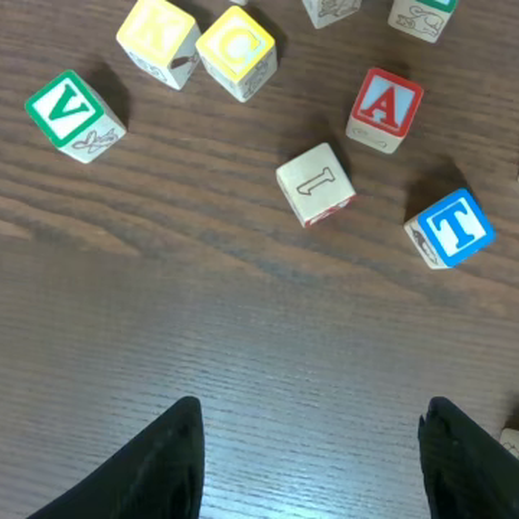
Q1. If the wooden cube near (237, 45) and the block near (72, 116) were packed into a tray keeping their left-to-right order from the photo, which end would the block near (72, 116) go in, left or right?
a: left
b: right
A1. a

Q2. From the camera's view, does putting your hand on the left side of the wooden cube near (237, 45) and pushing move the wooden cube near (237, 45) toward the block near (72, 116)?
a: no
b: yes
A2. a

